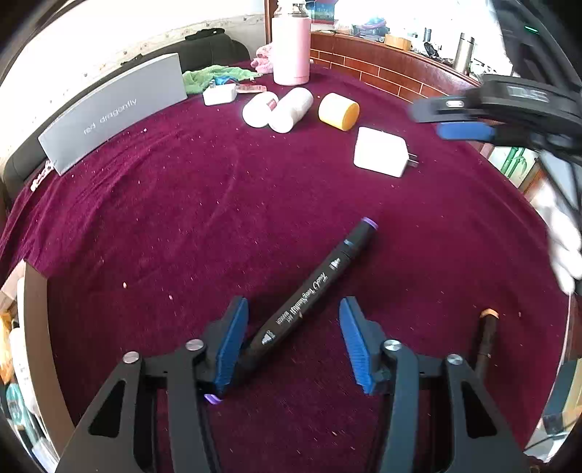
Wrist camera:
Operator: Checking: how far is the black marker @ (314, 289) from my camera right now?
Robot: 12.0 cm.
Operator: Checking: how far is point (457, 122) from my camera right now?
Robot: 9.8 cm.
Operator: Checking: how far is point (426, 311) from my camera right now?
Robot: 11.9 cm.
